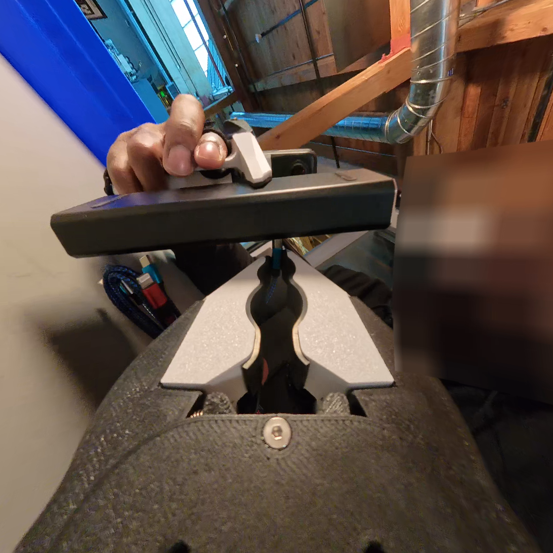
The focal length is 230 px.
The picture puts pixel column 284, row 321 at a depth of 0.43 m.
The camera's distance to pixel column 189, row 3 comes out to 4.60 m.
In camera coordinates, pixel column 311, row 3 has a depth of 2.87 m.
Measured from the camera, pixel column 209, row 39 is 4.96 m away.
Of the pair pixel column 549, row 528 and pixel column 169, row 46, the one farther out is pixel column 169, row 46.
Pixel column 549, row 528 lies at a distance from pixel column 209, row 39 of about 7.30 m.
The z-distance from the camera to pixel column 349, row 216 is 0.11 m.
